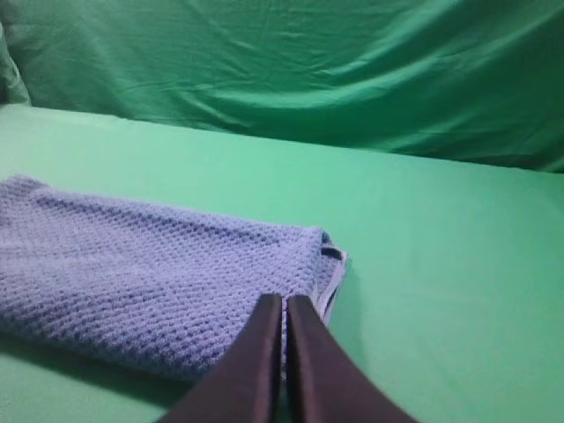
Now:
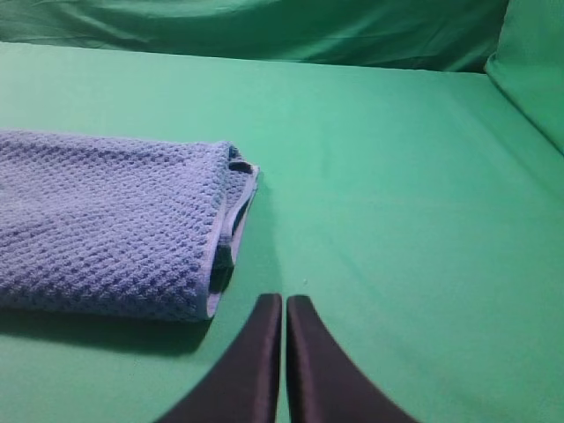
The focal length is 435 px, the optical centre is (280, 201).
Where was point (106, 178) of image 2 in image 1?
[209, 251]
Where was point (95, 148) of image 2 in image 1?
[202, 223]
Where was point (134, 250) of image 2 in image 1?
[232, 326]
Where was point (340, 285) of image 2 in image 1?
[430, 390]
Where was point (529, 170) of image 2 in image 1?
out of view
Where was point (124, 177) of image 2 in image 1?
[225, 252]
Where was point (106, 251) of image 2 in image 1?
[207, 323]
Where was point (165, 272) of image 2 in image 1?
hidden
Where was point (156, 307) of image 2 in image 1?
hidden
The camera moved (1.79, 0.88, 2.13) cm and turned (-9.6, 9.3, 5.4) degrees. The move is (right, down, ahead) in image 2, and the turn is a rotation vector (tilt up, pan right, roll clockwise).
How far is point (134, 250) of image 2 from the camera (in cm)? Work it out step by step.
In image 1: (232, 326)
Lens distortion: small
Corrected for the turn = (232, 326) rotated by (9.6, -9.3, -5.4) degrees = (170, 260)
Disparity in x = 170 - 134 = 36 px
Pixels from centre = 170 - 280 = -110 px
Depth = (focal length * move right - pixels from centre * move ahead) / disparity = (435 * 1.79 - (-110) * 2.13) / 36 = (778.65 - (-234.3)) / 36 = 1012.95 / 36 = 28.1 cm
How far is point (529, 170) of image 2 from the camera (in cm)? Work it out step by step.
In image 1: out of view, so can't triangulate
Depth ≈ 43.6 cm
